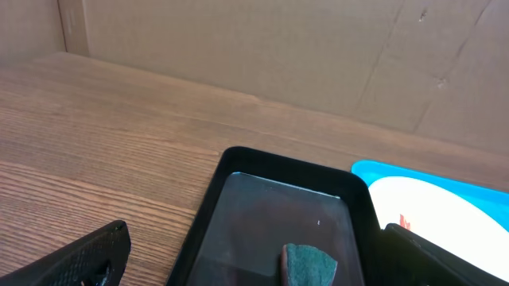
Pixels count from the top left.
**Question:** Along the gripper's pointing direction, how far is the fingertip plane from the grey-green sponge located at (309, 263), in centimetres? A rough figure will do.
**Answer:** 9

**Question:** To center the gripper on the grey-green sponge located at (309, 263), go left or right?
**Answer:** right

